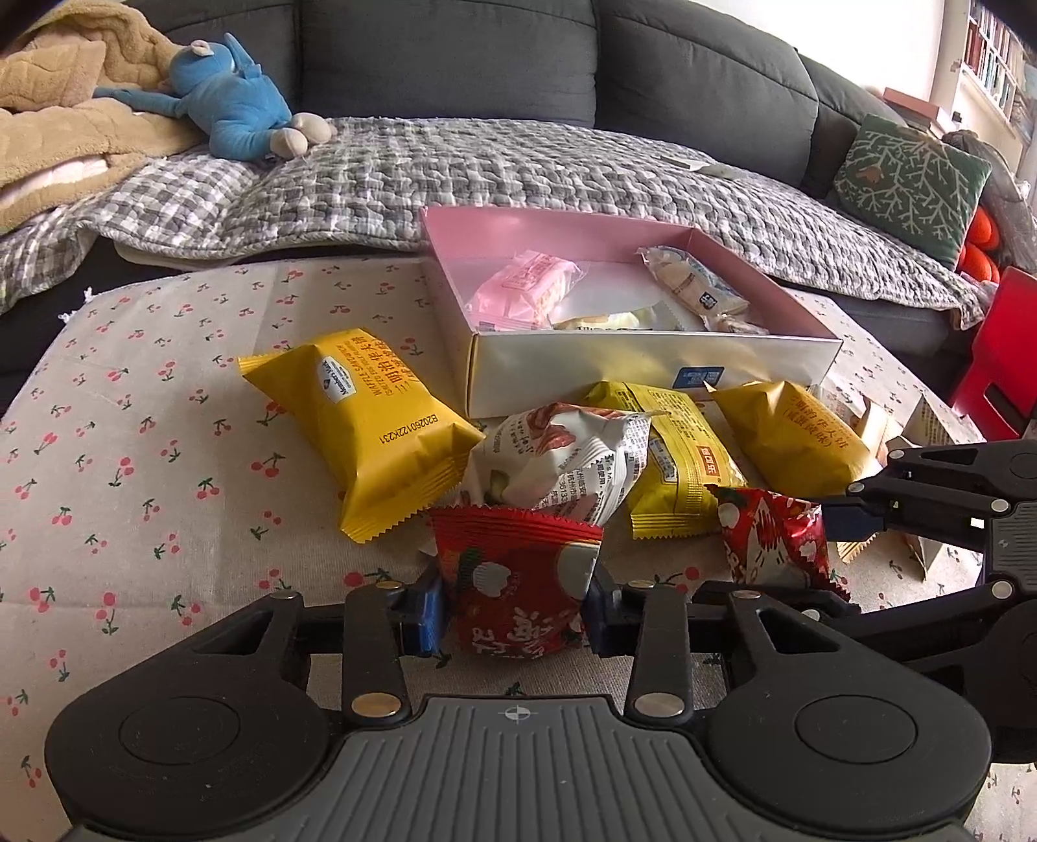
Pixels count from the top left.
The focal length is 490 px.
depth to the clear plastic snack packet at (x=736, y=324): 30 centimeters.
